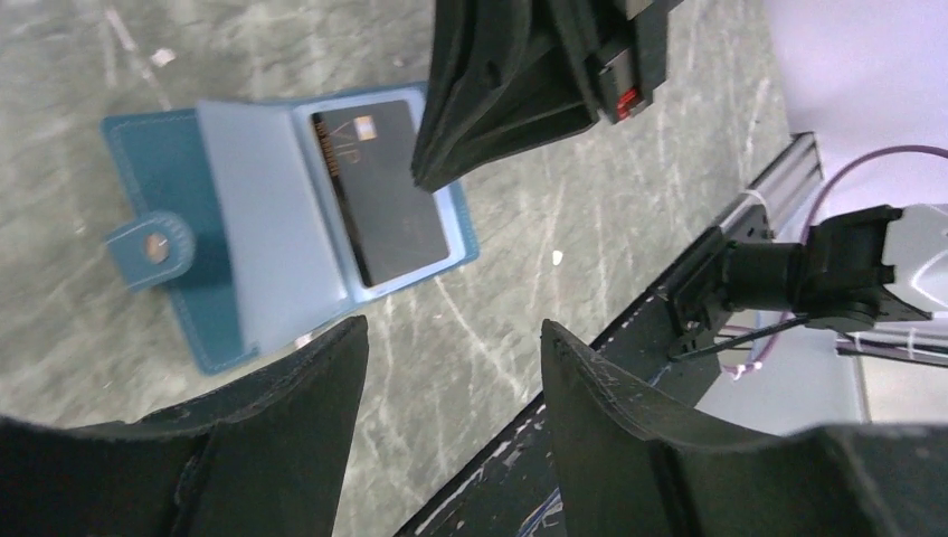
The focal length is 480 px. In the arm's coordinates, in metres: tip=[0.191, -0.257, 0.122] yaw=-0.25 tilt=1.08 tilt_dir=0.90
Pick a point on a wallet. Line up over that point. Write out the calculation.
Wallet: pixel (287, 228)
Going straight down, the gripper lands at: (323, 314)
Gap right in the image ~ -0.022 m
Gap up in the image ~ 0.039 m
Image right, in the arm's axes = (cos(yaw), sin(yaw)) = (cos(-0.25), sin(-0.25)) = (0.969, -0.247)
Image up, in the arm's axes = (-sin(yaw), cos(yaw)) = (0.247, 0.969)
Move = gap right * image right + gap up * image up = -0.022 * (0.969, -0.247) + 0.039 * (0.247, 0.969) = (-0.012, 0.043) m
Target = tip + move = (0.191, -0.257) + (-0.012, 0.043) = (0.179, -0.214) m
Length of the move = sqrt((-0.012)**2 + 0.043**2) = 0.045 m
Lined up before moving (within 0.02 m)? 0.045 >= 0.02, so no
